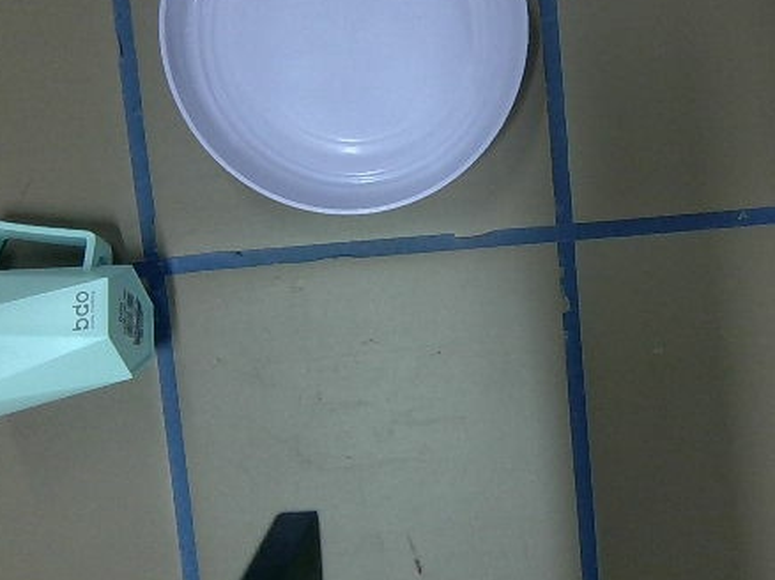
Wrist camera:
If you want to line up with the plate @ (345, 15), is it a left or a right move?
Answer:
Left, that's it.
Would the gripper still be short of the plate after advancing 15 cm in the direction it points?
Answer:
Yes
